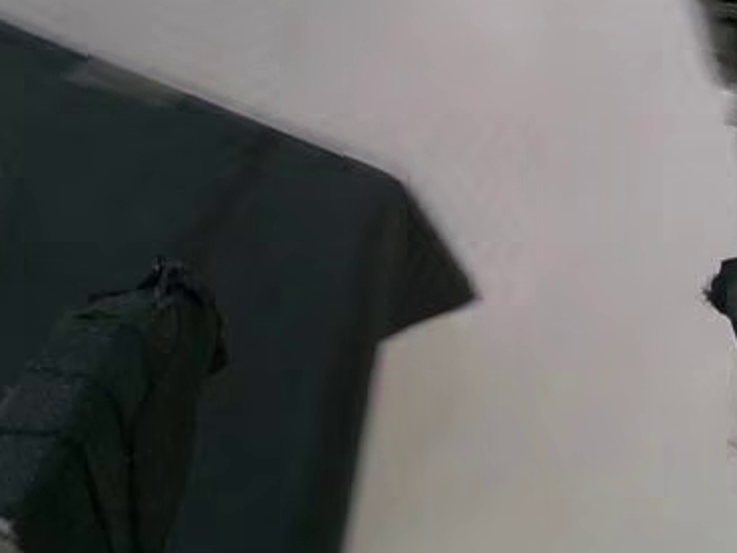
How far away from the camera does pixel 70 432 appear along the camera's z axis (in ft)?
0.23

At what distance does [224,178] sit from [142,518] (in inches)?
14.12

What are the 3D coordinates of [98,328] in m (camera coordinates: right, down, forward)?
(-0.026, 0.005, 0.082)

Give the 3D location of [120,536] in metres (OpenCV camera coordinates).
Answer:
(-0.022, 0.023, 0.076)

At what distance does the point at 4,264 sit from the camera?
0.32 meters

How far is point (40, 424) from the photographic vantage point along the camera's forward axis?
0.07 meters

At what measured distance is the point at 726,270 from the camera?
0.10 m

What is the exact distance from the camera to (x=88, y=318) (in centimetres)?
8.5

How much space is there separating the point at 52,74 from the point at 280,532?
31.2 cm

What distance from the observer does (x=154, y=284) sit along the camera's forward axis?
0.10 metres

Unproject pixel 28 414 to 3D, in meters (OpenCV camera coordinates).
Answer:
(-0.028, 0.011, 0.070)

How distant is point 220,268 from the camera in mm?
363

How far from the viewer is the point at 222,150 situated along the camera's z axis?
1.471 ft

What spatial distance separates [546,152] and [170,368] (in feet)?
1.56

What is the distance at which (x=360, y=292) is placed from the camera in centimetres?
38.5
